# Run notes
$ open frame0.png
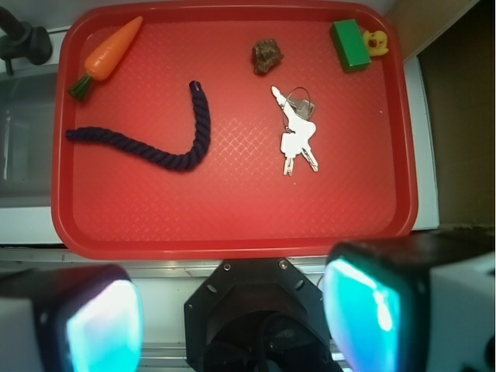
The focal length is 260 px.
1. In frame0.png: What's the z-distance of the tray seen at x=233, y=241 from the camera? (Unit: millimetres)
289 mm
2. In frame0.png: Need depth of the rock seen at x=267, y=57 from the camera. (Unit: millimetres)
293 mm
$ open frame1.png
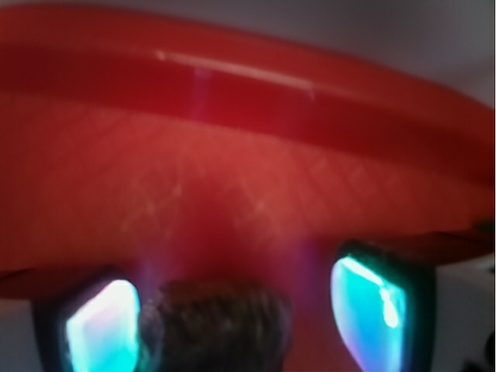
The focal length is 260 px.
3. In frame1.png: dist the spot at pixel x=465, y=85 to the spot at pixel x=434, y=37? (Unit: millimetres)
23 mm
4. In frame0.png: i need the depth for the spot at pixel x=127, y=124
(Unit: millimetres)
296 mm
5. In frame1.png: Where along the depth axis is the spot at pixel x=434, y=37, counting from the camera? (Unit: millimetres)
93 mm
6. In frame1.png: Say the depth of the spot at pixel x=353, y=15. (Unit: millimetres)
87 mm
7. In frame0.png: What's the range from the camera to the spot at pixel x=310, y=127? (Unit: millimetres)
302 mm
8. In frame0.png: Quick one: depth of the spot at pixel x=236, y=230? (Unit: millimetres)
292 mm
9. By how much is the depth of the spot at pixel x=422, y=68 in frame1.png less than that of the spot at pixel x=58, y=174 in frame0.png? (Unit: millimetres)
187 mm
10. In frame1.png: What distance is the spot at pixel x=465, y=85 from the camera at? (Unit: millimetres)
93 mm
